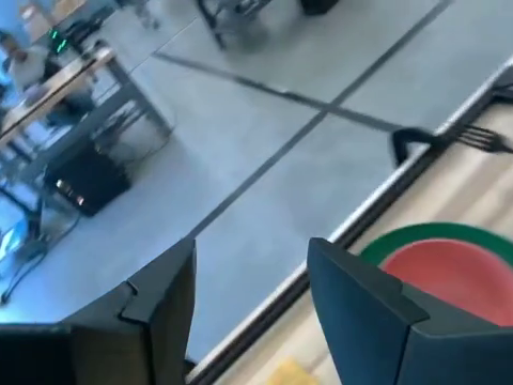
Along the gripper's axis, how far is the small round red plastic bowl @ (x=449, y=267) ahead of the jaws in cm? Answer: 27.8cm.
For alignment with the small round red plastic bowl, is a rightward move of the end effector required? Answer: Yes.
